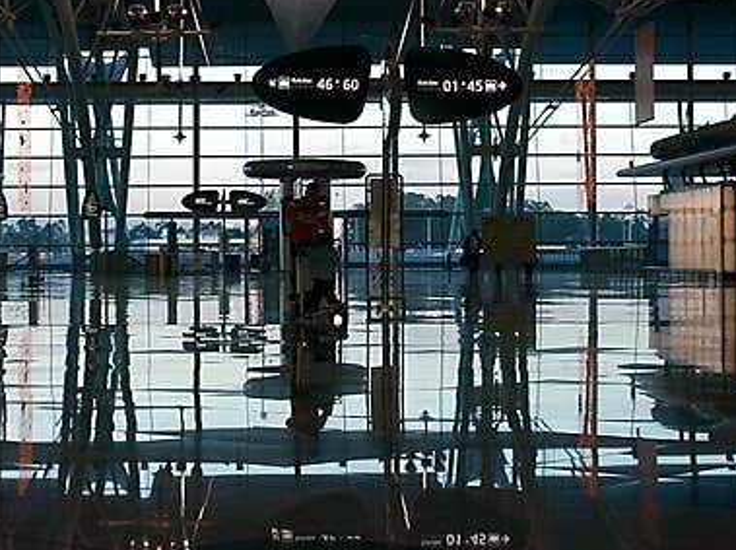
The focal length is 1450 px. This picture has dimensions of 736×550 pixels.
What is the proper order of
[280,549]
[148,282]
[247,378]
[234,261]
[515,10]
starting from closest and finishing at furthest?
1. [280,549]
2. [247,378]
3. [515,10]
4. [148,282]
5. [234,261]

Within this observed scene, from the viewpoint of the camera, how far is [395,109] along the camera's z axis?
27355 mm

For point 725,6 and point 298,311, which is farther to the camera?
point 725,6

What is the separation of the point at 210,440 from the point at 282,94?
67.6ft

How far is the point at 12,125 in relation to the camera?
218 feet

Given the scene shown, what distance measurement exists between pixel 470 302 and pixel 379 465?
24697 millimetres

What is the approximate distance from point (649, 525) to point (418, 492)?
50.1 inches

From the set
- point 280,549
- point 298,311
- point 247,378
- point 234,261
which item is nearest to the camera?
point 280,549

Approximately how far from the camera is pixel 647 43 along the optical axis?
28.2m

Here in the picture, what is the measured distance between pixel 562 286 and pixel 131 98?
2047 cm

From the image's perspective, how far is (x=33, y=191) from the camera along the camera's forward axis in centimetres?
6644

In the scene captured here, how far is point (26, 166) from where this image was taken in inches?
2486

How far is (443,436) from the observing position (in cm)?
939

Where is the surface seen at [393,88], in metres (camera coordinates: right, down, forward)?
(0.45, -3.39, 26.38)

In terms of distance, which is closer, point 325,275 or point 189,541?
point 189,541

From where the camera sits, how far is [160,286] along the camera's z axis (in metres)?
46.2

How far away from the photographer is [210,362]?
15.6 meters

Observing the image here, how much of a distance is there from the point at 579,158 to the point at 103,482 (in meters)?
61.4

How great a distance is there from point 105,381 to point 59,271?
192ft

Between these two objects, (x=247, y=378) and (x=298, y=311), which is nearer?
(x=247, y=378)

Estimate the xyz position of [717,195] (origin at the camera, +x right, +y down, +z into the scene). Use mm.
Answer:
(11926, -2734, 50481)

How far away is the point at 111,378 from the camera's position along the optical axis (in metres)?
13.7

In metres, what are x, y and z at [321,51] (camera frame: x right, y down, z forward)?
(-0.97, -4.60, 29.80)
